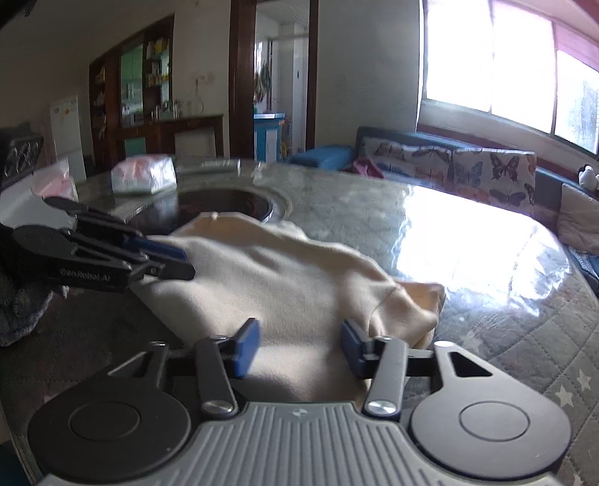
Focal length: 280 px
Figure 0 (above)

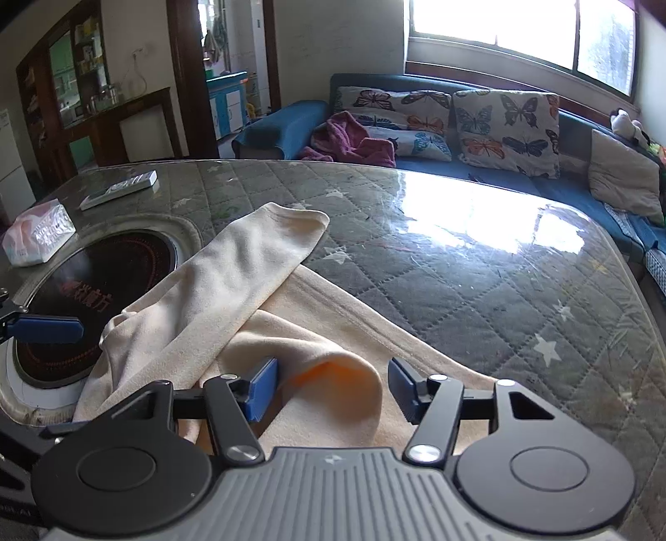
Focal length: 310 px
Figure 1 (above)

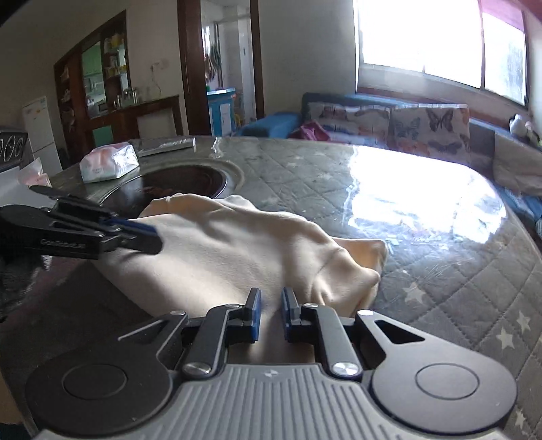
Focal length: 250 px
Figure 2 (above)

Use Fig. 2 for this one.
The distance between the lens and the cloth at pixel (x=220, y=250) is 0.19 m.
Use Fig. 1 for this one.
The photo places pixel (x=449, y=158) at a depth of 1.34 m.
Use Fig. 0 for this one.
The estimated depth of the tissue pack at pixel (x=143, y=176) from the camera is 0.47 m.
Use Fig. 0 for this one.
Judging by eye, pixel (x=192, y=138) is 2.56 m from the camera.
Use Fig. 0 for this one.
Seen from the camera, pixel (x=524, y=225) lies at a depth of 0.42 m.
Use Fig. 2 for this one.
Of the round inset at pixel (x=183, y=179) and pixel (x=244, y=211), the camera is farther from the round inset at pixel (x=183, y=179).
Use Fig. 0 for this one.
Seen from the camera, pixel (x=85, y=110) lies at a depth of 3.21 m.
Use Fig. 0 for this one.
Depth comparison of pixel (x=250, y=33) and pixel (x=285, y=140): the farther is pixel (x=285, y=140).
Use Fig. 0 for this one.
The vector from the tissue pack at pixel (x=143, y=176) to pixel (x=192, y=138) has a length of 2.49 m.
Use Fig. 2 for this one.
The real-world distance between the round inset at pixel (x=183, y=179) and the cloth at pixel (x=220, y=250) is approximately 0.30 m.
